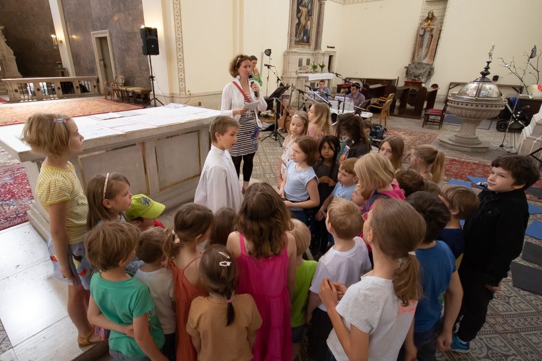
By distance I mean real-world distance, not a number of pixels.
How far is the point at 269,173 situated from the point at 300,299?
10.9 ft

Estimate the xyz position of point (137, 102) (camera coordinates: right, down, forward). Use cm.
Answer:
(-449, -261, 952)

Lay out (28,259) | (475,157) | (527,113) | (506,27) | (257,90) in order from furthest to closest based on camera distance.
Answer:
(506,27) → (527,113) → (475,157) → (257,90) → (28,259)

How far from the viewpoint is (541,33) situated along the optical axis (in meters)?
10.3

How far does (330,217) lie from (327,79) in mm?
12886

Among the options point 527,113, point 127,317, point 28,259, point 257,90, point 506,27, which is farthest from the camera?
point 506,27

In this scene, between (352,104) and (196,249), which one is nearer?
(196,249)

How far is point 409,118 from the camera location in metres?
10.2

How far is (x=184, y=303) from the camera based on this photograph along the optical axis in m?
1.37

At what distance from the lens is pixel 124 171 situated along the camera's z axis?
282 cm

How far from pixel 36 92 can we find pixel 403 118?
42.4 feet

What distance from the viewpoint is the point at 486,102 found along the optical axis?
20.9 ft

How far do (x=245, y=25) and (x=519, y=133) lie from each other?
898 cm

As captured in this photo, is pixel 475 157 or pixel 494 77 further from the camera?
pixel 494 77

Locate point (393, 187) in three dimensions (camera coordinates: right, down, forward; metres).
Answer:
(0.80, 0.05, 1.86)

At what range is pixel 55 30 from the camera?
1162cm

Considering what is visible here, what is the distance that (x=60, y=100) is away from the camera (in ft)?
33.7

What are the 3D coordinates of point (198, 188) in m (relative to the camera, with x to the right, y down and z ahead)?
(-0.55, 0.06, 2.15)

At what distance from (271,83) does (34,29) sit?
11.1m

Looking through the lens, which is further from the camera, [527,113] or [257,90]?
[527,113]

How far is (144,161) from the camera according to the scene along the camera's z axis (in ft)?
9.78

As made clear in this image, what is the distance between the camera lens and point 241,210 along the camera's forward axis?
52.8 inches

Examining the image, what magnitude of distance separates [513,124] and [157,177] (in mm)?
10311
